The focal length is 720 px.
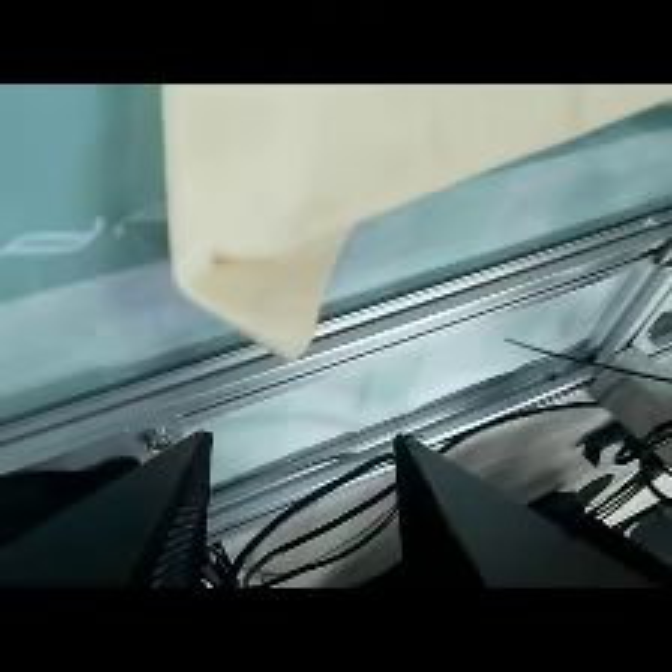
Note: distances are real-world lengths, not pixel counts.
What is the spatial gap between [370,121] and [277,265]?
6.1cm

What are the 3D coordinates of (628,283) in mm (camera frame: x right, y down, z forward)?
(183, -37, 417)

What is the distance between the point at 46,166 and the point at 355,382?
20.4 cm

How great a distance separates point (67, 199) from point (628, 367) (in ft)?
1.351

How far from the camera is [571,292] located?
38.5cm

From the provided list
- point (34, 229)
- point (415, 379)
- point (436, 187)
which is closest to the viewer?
point (34, 229)

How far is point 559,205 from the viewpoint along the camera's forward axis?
31.5cm

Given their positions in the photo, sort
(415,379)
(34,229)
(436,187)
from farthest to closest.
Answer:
1. (415,379)
2. (436,187)
3. (34,229)

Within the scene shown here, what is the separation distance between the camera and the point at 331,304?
0.296 meters

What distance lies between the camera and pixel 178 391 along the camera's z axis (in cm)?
29.2

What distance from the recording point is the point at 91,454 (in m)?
0.300

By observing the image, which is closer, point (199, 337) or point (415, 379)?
point (199, 337)

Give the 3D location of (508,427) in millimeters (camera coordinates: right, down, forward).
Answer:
(140, 57, 516)

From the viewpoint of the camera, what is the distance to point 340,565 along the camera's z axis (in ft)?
1.948

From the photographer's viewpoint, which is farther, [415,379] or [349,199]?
[415,379]

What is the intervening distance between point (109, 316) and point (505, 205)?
162mm

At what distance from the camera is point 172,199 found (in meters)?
0.212

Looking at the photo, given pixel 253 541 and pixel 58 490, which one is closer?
pixel 58 490

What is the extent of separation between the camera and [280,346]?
0.967 ft

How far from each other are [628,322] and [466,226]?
21.8cm

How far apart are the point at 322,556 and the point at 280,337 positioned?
0.312 metres

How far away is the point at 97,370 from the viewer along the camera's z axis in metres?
0.261

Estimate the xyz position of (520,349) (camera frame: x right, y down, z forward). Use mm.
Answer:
(121, 1, 421)
